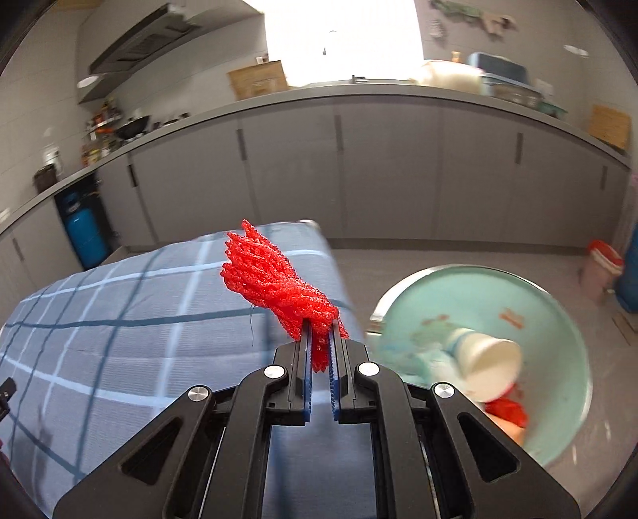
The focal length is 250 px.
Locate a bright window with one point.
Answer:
[339,40]

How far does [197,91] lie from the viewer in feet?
4.32

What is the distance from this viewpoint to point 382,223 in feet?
3.64

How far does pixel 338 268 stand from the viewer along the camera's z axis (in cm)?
115.3

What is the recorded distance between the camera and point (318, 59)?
43.95 inches

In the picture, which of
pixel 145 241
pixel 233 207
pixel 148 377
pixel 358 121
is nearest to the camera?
pixel 148 377

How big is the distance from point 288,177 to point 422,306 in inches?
37.47

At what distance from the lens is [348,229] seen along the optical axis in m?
1.16

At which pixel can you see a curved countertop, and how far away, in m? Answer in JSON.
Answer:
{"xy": [359, 90], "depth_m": 0.775}

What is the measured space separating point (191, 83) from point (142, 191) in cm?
88.3

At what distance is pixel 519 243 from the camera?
998 mm

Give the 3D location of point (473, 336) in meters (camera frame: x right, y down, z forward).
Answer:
(0.168, 0.079, 0.215)

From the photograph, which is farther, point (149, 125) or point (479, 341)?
point (149, 125)

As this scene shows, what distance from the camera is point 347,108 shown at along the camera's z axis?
2.749 ft

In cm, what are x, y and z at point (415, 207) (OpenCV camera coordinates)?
(45.3, -24.6, 103.3)

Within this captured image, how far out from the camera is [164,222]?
4.336ft

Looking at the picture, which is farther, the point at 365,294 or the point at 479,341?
the point at 365,294

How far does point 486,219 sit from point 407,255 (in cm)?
45.3

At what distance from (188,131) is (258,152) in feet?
1.32
